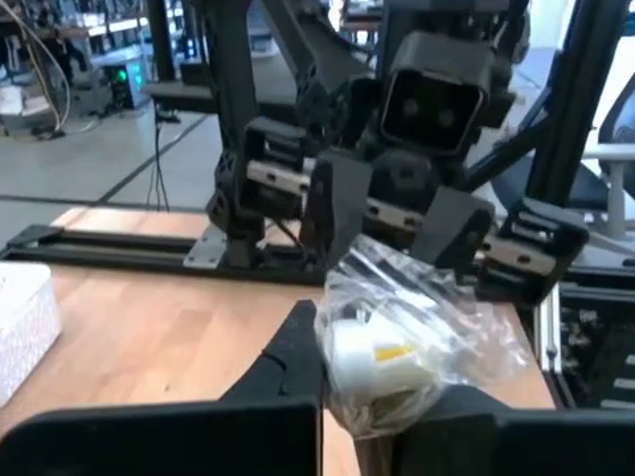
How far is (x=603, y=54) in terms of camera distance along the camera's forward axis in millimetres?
405

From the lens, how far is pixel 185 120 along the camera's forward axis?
416.7 centimetres

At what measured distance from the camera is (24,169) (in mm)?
3143

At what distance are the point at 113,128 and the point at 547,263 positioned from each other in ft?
14.724

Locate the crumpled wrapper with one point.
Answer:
(433, 311)

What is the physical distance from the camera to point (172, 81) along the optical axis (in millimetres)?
1048

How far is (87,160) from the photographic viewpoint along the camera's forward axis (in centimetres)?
330.8

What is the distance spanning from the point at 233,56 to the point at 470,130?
0.335 m

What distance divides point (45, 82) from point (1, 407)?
14.843 ft

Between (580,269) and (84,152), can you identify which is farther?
(84,152)

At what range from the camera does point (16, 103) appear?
395.7 centimetres

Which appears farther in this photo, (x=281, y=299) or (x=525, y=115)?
(x=281, y=299)

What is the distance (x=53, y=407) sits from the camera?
16.09 inches

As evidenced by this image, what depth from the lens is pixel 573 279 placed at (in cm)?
57.5

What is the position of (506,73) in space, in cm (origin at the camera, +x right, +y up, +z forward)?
(8.9, 7.8, 20.9)

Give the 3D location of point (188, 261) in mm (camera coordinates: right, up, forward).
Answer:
(-184, -33, 600)

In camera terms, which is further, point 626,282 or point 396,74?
point 626,282

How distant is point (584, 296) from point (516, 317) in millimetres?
89
